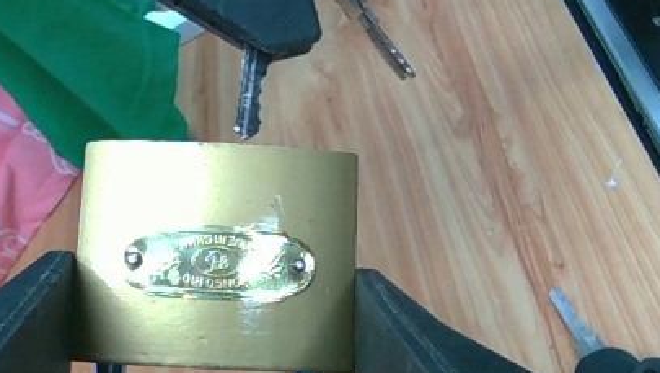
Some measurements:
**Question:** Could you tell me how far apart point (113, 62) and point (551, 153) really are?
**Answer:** About 0.230 meters

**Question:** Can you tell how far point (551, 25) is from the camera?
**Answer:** About 0.423 meters

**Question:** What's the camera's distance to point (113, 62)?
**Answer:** About 0.355 meters

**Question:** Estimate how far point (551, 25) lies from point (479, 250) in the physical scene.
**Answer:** About 0.144 meters

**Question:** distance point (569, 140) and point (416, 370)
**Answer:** About 0.306 meters

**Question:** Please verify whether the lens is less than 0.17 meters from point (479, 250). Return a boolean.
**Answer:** False

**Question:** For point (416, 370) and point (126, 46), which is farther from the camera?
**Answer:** Point (126, 46)

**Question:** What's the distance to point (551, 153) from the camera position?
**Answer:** About 0.379 meters

